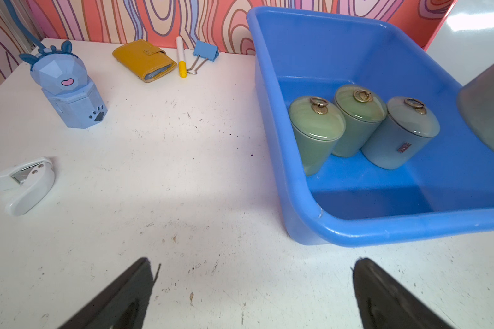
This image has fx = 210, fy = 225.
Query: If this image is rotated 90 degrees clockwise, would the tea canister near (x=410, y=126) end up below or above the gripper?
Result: below
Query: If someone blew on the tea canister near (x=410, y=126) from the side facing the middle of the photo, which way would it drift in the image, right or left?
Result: right
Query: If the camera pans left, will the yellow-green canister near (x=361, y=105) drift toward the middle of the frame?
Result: no
